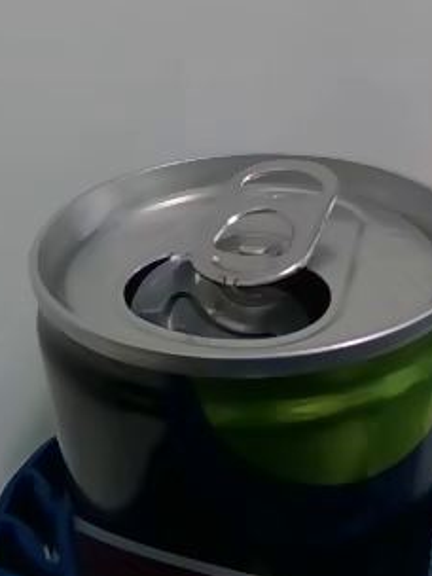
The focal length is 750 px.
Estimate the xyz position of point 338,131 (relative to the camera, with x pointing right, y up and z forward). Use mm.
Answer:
(71, 91, 422)

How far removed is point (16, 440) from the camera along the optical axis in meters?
0.40

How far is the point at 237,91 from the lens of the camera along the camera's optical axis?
1.233 feet

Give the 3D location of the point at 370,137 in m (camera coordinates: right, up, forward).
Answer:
(0.093, 0.091, 0.436)

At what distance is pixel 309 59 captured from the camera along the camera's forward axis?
39.0cm

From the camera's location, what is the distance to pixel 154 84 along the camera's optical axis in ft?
1.15

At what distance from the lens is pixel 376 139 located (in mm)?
440

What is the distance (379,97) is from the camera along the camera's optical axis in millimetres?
427

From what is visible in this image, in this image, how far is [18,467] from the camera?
41.4 centimetres

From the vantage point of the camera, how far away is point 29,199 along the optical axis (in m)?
0.35

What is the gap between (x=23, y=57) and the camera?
1.032ft
